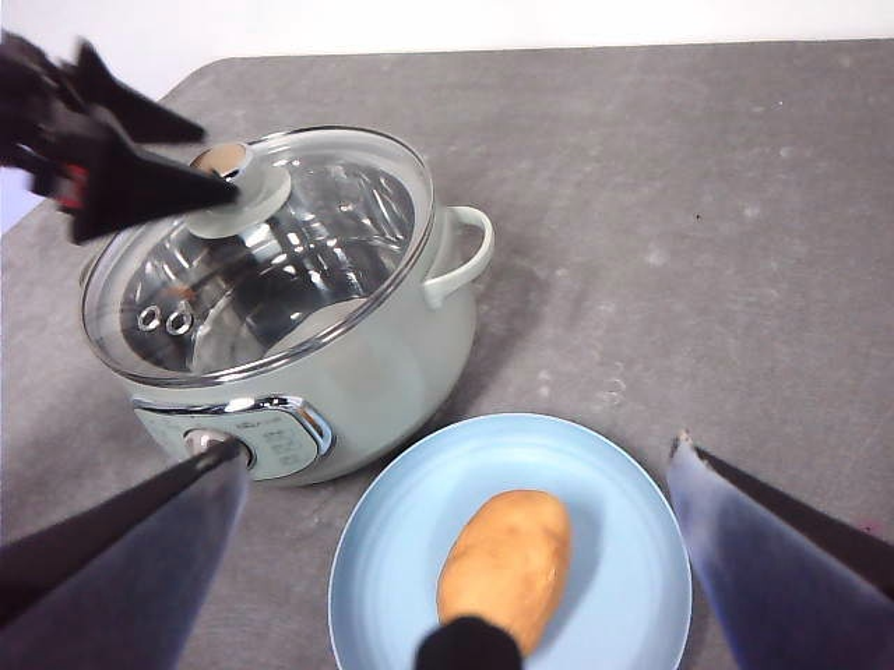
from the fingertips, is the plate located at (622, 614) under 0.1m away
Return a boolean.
true
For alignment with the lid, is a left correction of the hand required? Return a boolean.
true
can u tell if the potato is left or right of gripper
right
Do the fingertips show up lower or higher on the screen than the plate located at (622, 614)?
higher
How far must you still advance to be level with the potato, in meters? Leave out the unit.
0.132
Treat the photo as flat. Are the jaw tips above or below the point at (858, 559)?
above
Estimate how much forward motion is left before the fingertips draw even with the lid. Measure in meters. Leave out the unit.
0.338
